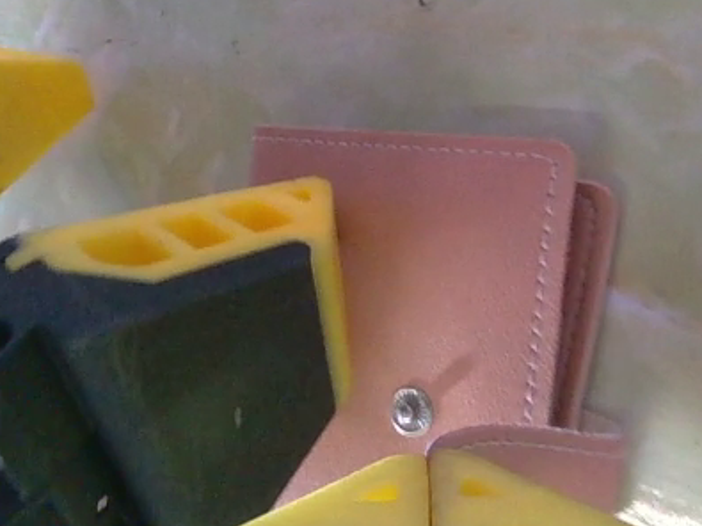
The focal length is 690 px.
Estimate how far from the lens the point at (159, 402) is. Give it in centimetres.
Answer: 8.8
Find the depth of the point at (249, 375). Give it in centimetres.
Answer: 10.1
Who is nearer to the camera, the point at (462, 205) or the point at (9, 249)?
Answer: point at (9, 249)
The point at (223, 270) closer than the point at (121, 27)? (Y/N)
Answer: Y
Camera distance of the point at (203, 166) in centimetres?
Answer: 17.9
